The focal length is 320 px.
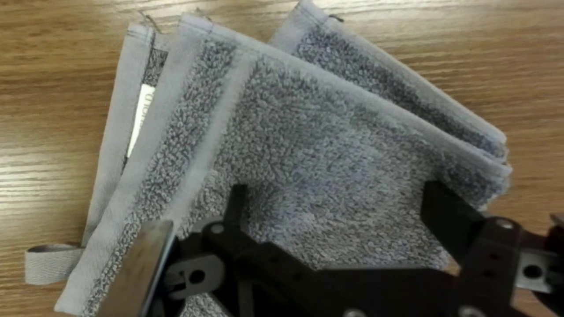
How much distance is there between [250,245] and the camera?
10.0 cm

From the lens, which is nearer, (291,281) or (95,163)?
(291,281)

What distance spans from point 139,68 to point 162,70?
0.050 ft

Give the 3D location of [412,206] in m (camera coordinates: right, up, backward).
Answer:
(0.067, -0.024, -0.167)

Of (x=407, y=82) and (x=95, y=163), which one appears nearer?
(x=407, y=82)

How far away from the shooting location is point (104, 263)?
0.575 feet

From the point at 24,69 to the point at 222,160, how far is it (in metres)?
0.122

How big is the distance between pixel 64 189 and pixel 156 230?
0.119m

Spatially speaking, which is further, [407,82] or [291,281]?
[407,82]

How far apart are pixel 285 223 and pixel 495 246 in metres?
0.098

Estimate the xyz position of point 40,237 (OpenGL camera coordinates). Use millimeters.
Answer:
(-148, -47, -197)

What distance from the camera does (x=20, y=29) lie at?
174mm

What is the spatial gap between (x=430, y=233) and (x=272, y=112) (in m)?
0.104

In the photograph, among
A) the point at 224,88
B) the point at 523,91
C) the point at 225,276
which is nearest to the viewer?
the point at 225,276

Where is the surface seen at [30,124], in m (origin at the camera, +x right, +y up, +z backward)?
(-0.143, 0.020, -0.183)

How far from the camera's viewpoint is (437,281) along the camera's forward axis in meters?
0.090

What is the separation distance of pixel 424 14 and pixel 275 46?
3.18 inches

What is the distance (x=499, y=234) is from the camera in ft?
0.359

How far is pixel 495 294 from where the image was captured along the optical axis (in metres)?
0.074

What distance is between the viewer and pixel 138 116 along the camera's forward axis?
16.7cm

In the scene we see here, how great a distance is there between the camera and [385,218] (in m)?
0.170

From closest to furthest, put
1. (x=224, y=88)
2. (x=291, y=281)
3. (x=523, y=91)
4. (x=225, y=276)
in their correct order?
(x=291, y=281) → (x=225, y=276) → (x=224, y=88) → (x=523, y=91)

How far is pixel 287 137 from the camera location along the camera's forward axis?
0.160 metres
